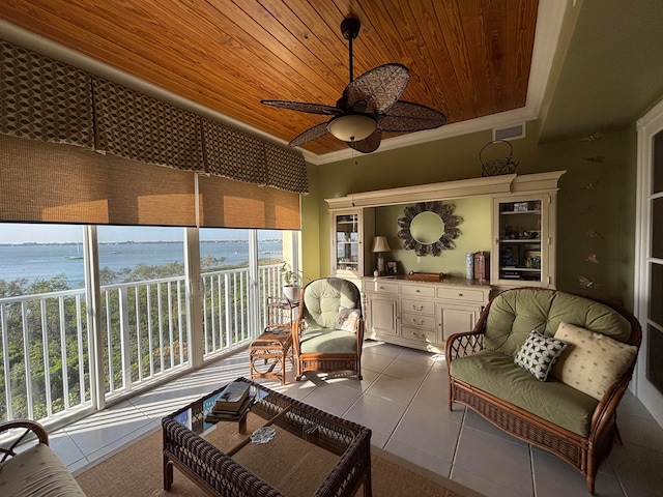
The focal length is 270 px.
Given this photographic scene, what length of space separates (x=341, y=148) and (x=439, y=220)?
1.72 meters

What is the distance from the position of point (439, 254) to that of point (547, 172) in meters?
1.38

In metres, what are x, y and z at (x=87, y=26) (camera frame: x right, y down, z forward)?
(-1.50, -1.36, 1.65)

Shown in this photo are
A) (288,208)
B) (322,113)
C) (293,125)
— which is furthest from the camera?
(288,208)

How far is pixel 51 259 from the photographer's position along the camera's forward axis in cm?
205

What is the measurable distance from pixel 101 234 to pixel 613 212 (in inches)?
183

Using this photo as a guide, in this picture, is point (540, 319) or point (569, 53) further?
point (540, 319)

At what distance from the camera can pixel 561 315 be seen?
81.7 inches

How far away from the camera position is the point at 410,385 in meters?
2.58

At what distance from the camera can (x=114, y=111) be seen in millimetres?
2053

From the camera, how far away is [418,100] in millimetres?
2674

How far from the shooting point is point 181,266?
9.58 feet

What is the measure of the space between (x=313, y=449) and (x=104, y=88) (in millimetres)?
2831

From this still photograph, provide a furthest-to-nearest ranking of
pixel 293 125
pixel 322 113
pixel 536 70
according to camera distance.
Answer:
pixel 293 125 > pixel 536 70 > pixel 322 113

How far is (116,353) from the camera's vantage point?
8.29 ft

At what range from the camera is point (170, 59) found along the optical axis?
1985 mm

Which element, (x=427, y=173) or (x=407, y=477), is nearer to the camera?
(x=407, y=477)

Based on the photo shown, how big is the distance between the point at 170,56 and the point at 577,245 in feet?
13.0

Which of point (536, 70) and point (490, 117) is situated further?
point (490, 117)

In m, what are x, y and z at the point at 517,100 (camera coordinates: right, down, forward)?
(1.84, -1.46, 2.66)

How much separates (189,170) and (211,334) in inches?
78.7

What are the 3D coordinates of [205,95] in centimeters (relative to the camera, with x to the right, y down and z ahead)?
(-117, -142, 250)

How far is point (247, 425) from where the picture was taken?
1.63 meters
